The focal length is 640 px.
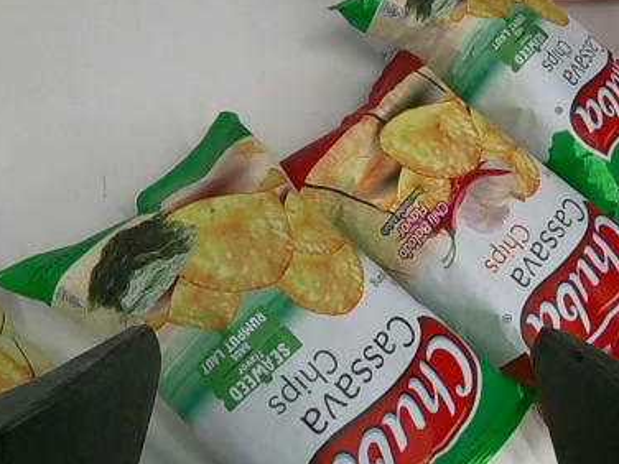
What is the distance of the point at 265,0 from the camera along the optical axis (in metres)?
0.55

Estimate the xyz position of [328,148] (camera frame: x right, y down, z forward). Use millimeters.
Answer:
(13, -53, 418)

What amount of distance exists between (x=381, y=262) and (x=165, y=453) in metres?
0.17

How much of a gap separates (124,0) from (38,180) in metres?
0.17

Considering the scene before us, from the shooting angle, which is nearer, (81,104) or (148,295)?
(148,295)

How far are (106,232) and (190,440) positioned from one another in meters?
0.12

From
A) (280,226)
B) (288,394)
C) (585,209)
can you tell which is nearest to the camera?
(288,394)

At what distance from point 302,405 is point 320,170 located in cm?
15.7

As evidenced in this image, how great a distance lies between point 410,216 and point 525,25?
0.19m

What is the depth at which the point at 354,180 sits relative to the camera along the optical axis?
40.5 centimetres

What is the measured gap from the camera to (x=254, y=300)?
0.33m

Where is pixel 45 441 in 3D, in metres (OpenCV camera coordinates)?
(-0.038, 0.031, 0.095)

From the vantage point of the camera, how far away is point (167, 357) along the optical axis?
33.6 cm

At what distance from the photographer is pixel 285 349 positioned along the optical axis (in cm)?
32.4

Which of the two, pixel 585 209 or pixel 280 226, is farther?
pixel 585 209

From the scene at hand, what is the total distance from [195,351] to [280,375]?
1.82 inches

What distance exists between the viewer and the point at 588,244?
0.41m

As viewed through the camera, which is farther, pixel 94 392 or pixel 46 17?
pixel 46 17

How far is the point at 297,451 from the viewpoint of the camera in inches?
12.42

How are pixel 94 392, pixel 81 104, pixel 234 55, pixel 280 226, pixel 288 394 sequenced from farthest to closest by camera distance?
pixel 234 55 → pixel 81 104 → pixel 280 226 → pixel 288 394 → pixel 94 392

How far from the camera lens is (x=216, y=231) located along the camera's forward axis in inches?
13.59

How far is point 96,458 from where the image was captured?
11.3cm

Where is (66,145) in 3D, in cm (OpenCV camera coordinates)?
(-16.3, -5.8, 45.0)
